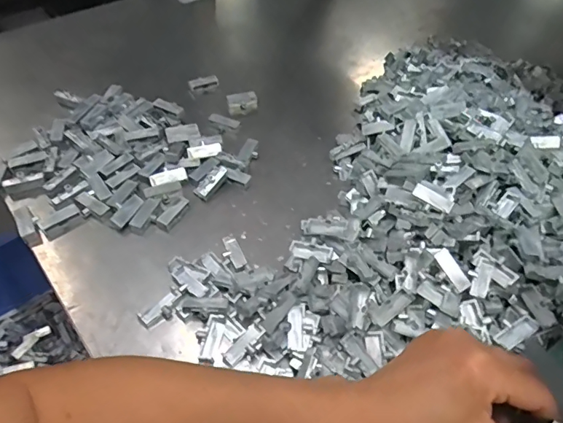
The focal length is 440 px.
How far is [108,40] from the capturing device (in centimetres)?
63.9

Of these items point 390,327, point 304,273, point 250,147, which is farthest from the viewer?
point 250,147

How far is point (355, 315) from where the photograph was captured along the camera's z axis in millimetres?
341

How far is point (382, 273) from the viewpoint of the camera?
1.227 ft

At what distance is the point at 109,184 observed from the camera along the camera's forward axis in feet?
1.460

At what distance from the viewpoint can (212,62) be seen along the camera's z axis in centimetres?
85.2

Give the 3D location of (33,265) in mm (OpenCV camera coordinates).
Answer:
(-367, 80, 658)

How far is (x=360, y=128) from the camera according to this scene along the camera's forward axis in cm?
50.7

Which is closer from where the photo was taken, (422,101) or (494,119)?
(494,119)

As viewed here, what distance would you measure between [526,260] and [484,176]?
8.6cm

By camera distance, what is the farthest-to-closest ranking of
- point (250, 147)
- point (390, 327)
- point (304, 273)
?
1. point (250, 147)
2. point (304, 273)
3. point (390, 327)

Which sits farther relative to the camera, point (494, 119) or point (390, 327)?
point (494, 119)

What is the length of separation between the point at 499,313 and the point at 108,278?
33.4 centimetres

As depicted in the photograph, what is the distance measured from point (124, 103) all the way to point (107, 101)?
0.019m

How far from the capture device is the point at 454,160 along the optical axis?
1.400 ft

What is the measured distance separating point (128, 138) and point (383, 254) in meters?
0.304

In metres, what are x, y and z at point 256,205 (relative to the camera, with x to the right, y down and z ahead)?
(-0.026, -0.006, 0.452)

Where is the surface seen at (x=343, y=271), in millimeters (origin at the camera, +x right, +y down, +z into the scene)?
(51, 49, 360)

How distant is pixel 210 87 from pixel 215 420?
0.441m

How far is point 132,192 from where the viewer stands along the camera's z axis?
43.7 centimetres

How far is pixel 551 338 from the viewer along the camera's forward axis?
0.343 metres

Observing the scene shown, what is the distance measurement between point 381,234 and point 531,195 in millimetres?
150

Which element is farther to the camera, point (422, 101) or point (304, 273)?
point (422, 101)
